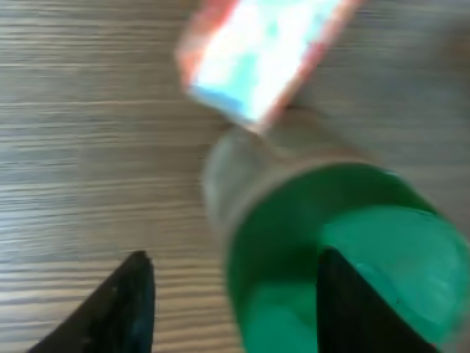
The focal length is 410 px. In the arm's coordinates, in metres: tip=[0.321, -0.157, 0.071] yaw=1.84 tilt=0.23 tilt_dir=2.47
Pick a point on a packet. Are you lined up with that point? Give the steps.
Packet: pixel (294, 5)
Spot straight below the gripper: (219, 218)
Offset right in the image ≈ 0.021 m
Offset up in the image ≈ 0.061 m
Image right, in the arm's axes = (cos(yaw), sin(yaw)) = (cos(1.84), sin(1.84)) = (-0.266, 0.964)
Image up, in the arm's axes = (-sin(yaw), cos(yaw)) = (-0.964, -0.266)
Move = offset right × image right + offset up × image up = 0.021 × (-0.266, 0.964) + 0.061 × (-0.964, -0.266) = (-0.064, 0.004) m
Goal = tip + move = (0.321, -0.157) + (-0.064, 0.004) = (0.257, -0.153) m
Distance to move = √((-0.064)² + 0.004²) = 0.064 m
Lined up (within 0.02 m)? 0.064 ≥ 0.02, so no
